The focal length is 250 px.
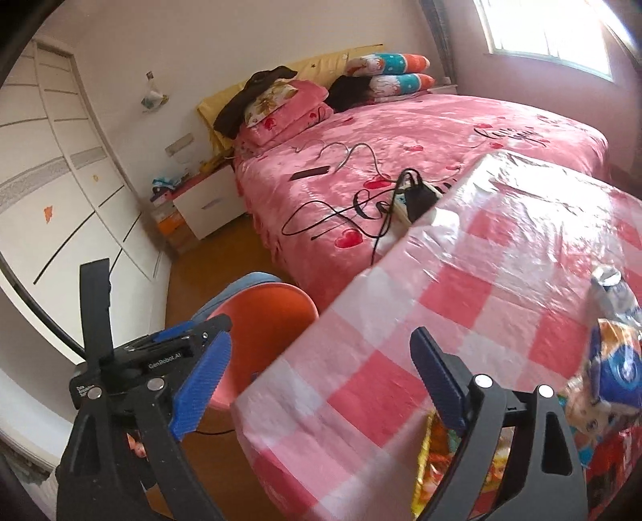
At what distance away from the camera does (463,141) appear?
0.66 m

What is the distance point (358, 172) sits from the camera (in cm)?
70.9

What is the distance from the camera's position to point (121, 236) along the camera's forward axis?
3.950 ft

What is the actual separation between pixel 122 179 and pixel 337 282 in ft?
7.02

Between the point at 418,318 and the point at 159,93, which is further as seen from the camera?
the point at 159,93

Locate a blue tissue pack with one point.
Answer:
(618, 373)

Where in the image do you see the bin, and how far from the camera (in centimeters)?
(261, 317), 43.1 centimeters

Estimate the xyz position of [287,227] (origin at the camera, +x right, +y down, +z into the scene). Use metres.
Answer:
(-0.093, -0.098, 0.617)

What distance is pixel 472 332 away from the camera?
0.551 feet

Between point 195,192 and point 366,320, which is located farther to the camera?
point 195,192

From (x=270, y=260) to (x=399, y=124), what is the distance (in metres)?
0.97

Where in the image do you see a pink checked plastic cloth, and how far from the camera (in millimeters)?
(462, 289), 201 millimeters

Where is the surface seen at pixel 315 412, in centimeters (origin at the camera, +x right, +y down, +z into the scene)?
(-0.6, 10.7, 15.8)

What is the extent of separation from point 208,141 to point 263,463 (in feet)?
7.15

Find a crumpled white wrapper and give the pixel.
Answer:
(612, 293)

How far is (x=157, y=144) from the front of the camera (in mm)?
1521

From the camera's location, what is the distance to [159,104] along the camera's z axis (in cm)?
131.4

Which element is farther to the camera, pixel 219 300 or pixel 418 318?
pixel 219 300

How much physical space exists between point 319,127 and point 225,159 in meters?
0.74

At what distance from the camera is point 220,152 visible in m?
1.68

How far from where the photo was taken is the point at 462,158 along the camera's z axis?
58.2 centimetres
